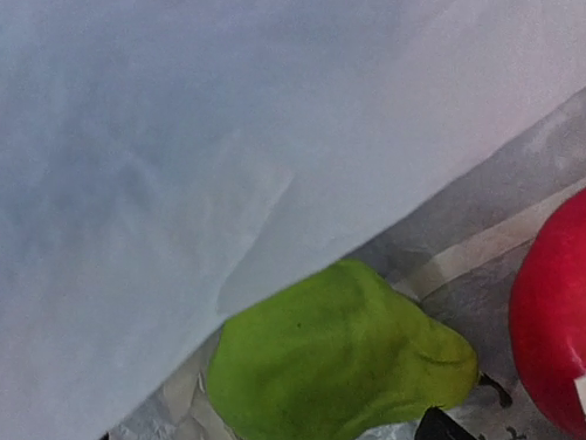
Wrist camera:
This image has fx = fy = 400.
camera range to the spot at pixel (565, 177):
13.6 cm
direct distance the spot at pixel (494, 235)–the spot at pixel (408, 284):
4.0 cm
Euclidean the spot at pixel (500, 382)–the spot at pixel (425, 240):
6.5 cm
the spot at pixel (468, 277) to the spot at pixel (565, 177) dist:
5.8 cm
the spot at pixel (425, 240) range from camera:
16.0 cm
